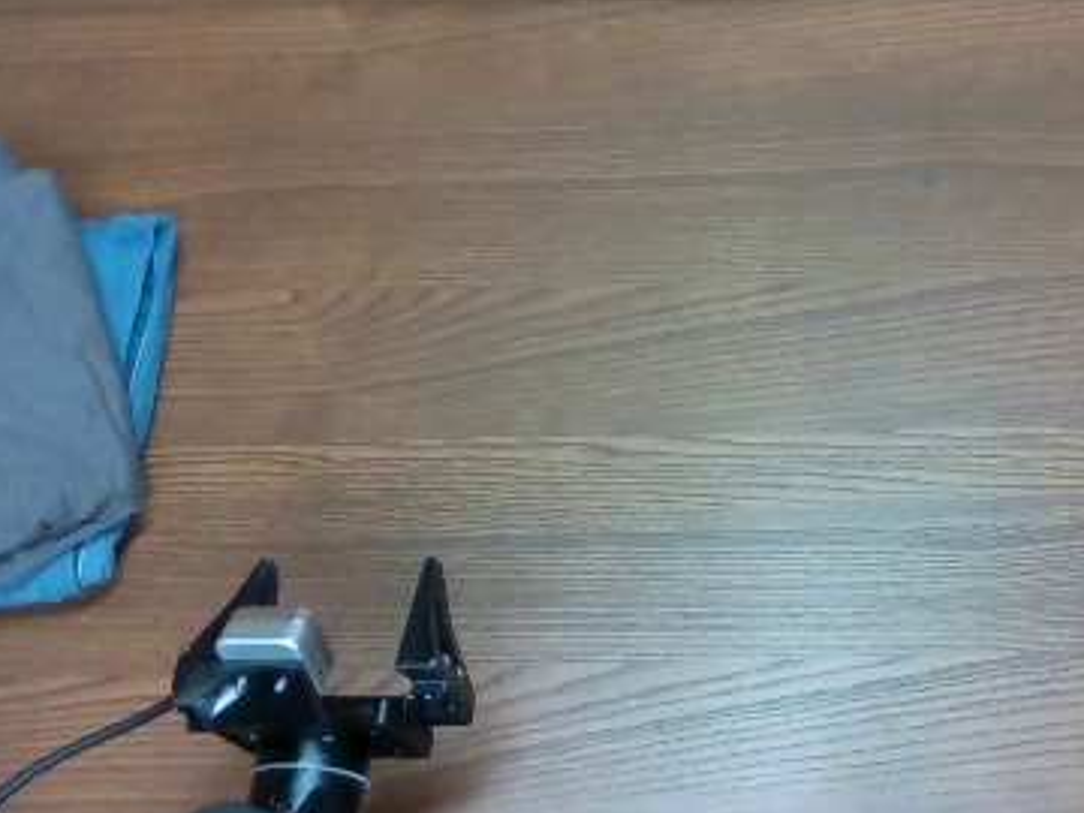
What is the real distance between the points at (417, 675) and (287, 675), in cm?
6.5
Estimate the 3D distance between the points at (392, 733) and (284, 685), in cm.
6.0
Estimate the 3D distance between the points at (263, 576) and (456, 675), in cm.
12.5
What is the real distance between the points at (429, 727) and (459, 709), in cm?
2.7
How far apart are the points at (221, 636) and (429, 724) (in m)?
0.117
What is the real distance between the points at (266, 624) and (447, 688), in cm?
12.9
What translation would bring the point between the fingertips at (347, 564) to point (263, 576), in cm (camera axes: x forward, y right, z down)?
0.3, -4.7, 0.7
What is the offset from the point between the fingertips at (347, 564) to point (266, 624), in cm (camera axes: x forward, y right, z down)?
0.6, -4.7, 3.4
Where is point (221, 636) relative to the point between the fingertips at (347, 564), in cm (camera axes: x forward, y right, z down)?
-3.8, -5.6, 3.5
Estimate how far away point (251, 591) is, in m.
0.747
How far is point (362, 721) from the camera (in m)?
0.678
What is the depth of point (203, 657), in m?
0.709
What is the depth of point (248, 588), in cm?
74.4
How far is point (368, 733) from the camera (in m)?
0.697
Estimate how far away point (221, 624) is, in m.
0.726
